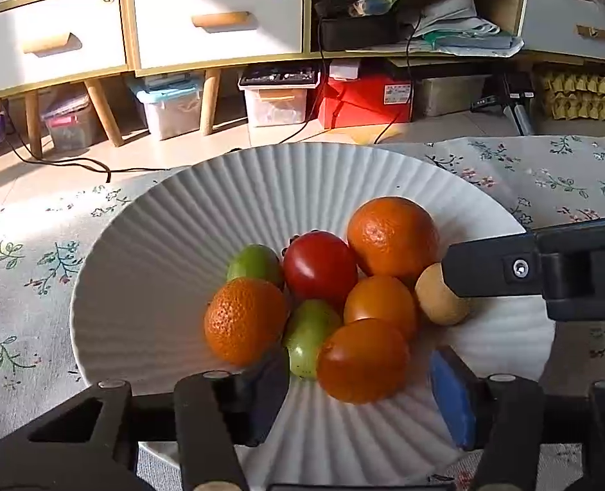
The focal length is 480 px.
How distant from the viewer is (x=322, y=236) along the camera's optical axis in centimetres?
20.6

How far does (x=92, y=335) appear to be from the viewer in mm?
167

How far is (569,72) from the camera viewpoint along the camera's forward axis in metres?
1.092

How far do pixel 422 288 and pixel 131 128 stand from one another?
3.376 feet

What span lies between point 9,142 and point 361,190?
1066 mm

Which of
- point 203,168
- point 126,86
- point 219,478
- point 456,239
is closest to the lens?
point 219,478

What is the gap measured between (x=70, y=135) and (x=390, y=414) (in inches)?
41.82

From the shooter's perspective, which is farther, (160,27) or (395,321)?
(160,27)

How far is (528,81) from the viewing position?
1.017 meters

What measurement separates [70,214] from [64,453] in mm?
253

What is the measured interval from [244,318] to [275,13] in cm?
86.1

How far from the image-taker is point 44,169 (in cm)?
96.2

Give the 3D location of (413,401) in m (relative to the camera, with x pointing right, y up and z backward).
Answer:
(0.038, -0.055, -0.158)

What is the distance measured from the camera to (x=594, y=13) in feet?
3.072

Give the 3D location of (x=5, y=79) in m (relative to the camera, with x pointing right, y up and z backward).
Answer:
(-0.651, 0.349, -0.843)

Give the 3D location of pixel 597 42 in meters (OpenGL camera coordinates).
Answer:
(0.750, 0.536, -0.989)

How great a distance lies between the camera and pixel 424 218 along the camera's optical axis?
0.657 feet

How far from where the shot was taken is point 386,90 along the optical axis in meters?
1.026

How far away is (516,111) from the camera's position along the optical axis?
40.74 inches

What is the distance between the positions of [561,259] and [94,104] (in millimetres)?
1061

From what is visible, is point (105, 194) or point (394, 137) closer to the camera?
point (105, 194)

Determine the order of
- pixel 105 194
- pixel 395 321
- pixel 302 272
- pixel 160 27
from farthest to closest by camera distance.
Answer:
pixel 160 27
pixel 105 194
pixel 302 272
pixel 395 321

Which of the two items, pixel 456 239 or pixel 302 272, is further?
pixel 456 239
